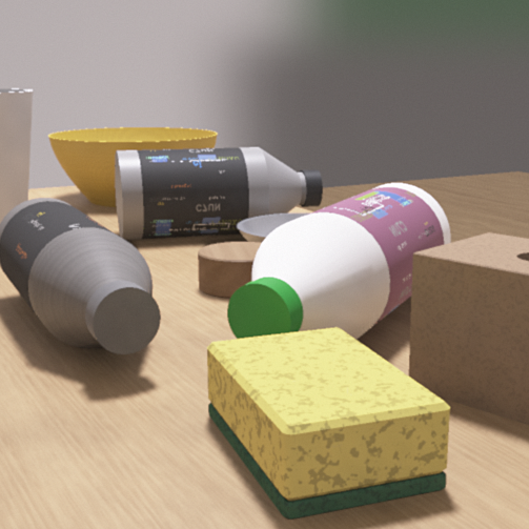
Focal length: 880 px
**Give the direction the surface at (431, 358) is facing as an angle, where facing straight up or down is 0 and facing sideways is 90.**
90°.

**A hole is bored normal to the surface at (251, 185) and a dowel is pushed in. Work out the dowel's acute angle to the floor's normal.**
75°.

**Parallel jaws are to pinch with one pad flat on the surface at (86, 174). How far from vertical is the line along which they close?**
60°.

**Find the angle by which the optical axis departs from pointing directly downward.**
77°.

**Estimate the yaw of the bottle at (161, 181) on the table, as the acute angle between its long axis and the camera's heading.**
77°.

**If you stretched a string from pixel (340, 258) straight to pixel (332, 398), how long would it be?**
11.9 cm.

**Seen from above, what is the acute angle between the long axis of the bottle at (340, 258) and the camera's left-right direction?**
63°.

